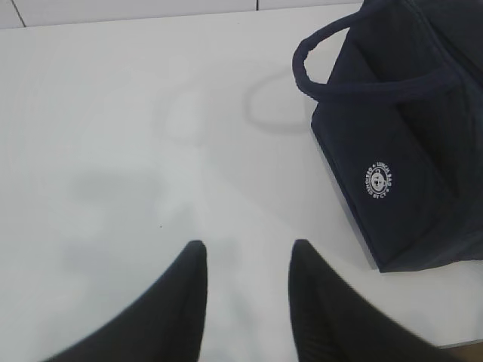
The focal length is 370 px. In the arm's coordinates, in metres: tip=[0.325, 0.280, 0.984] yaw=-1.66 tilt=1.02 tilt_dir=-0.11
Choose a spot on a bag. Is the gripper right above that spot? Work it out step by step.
Bag: pixel (398, 117)
Where the gripper would land: below the picture
Offset right in the picture ≈ 0.126 m
Offset up in the picture ≈ 0.173 m
Picture right, in the arm's axes = (cos(yaw), sin(yaw)) = (cos(-1.66), sin(-1.66)) = (-0.089, -0.996)
Picture up, in the arm's axes = (-sin(yaw), cos(yaw)) = (0.996, -0.089)
Move = offset right × picture right + offset up × picture up = 0.126 × (-0.089, -0.996) + 0.173 × (0.996, -0.089) = (0.161, -0.141) m
Goal = tip + move = (0.325, 0.280) + (0.161, -0.141) = (0.486, 0.139) m
Distance to move = √(0.161² + (-0.141)²) = 0.214 m
Lined up (within 0.02 m)? 0.214 ≥ 0.02, so no
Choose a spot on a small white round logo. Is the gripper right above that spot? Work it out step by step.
Small white round logo: pixel (378, 175)
Where the gripper would land: below the picture
Offset right in the picture ≈ 0.127 m
Offset up in the picture ≈ 0.157 m
Picture right, in the arm's axes = (cos(yaw), sin(yaw)) = (cos(-1.66), sin(-1.66)) = (-0.089, -0.996)
Picture up, in the arm's axes = (-sin(yaw), cos(yaw)) = (0.996, -0.089)
Move = offset right × picture right + offset up × picture up = 0.127 × (-0.089, -0.996) + 0.157 × (0.996, -0.089) = (0.145, -0.140) m
Goal = tip + move = (0.325, 0.280) + (0.145, -0.140) = (0.470, 0.140) m
Distance to move = √(0.145² + (-0.140)²) = 0.202 m
Lined up (within 0.02 m)? 0.202 ≥ 0.02, so no
